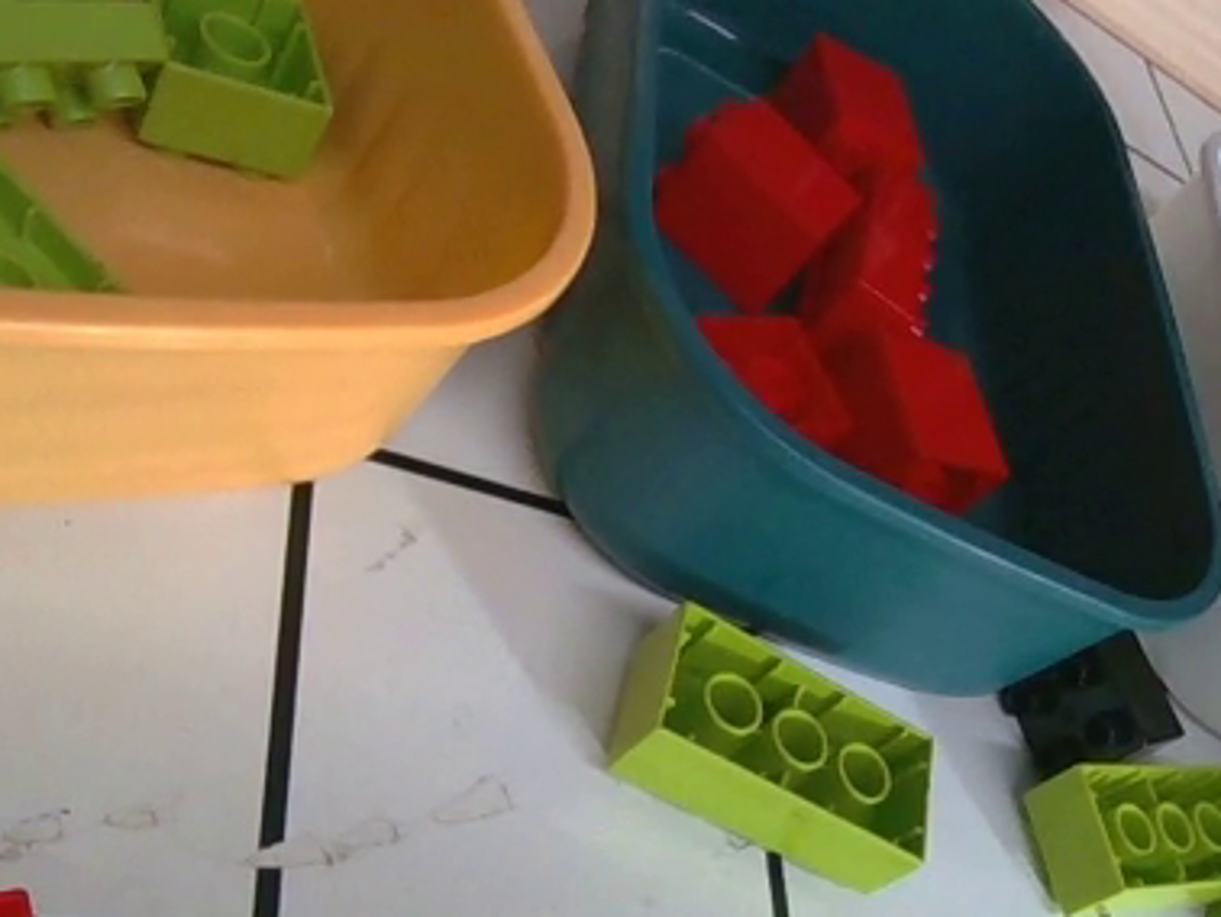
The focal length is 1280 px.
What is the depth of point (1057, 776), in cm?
31.8
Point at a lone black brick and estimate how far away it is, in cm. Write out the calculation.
Location: (1096, 702)
Endpoints: (1024, 745), (1161, 680)
Size in pixels = √((1161 − 1024)² + (745 − 680)²) = 152 px
Actual size ≈ 3.7 cm
Distance from the camera = focal length × actual size ÷ size in pixels = 1280 × 3.7 ÷ 152 = 31.2 cm
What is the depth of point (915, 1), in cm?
39.2
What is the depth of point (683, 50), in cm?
38.2
